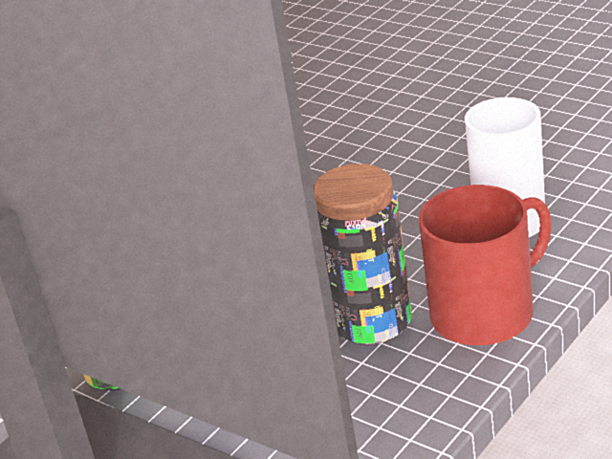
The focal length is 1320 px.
What is the depth value of the jar at (363, 252)?

I'd say 1.043 m.

How much distance lies between the mug at (507, 151) and the jar at (363, 252), point to point?

Best guess: 0.183 m.

I want to know how far the point at (491, 168) is from the camera.

The depth is 1.155 m.

